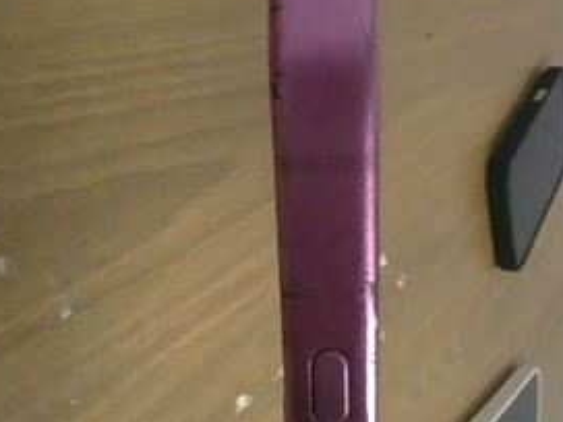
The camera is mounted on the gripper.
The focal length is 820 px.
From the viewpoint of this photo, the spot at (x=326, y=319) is 0.073 m away.
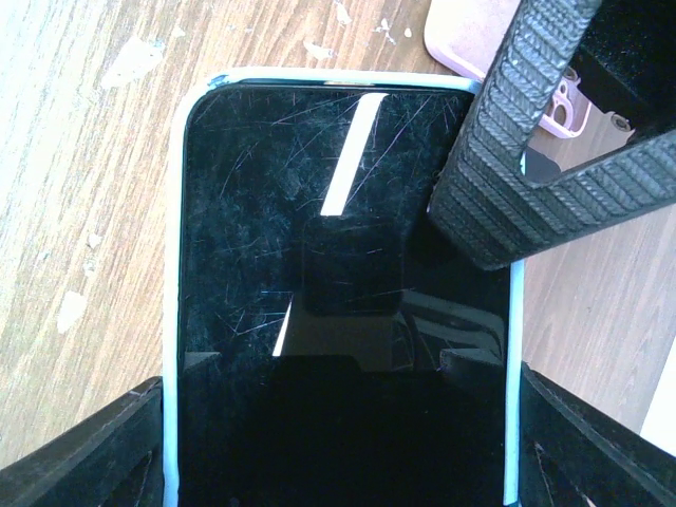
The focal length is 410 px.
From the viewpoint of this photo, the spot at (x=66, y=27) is 0.161 m away.
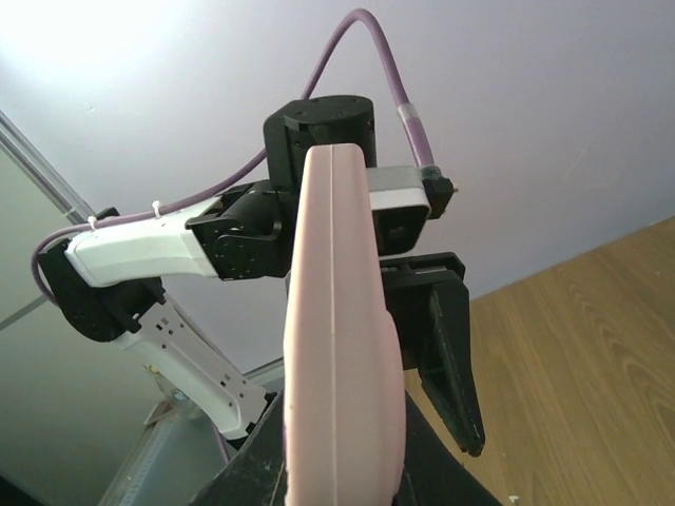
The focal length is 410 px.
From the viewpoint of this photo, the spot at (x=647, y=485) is 0.373 m away.
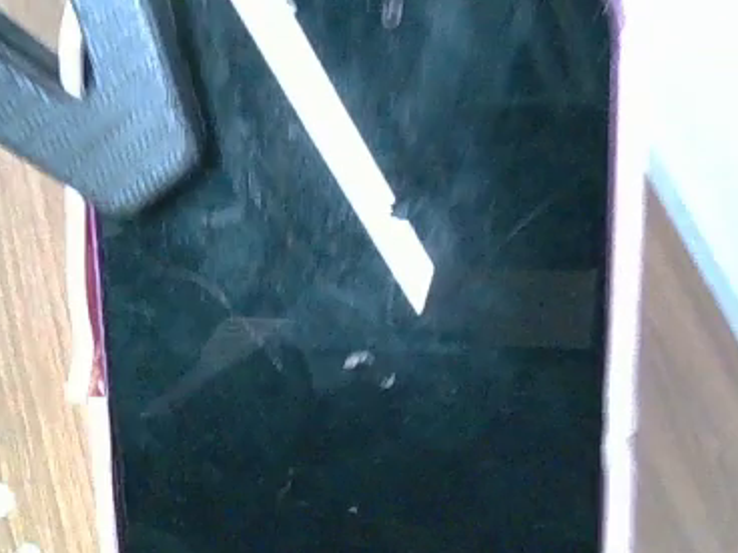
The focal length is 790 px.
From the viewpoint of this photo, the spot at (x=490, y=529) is 0.105 m away.
